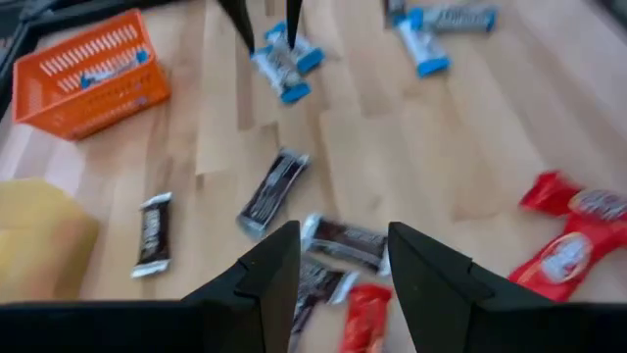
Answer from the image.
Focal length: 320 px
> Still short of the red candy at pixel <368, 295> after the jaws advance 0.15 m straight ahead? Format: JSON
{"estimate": false}
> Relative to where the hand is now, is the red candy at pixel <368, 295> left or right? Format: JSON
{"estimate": "right"}
